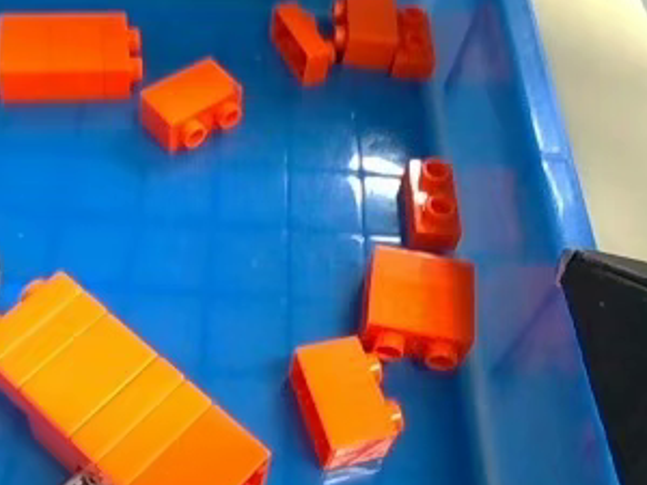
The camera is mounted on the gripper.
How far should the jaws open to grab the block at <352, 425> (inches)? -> around 0.8 in
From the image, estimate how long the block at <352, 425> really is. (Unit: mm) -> around 32 mm
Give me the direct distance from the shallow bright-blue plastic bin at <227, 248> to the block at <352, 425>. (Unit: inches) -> around 2.8 in
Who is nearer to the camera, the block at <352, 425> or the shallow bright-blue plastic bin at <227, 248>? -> the block
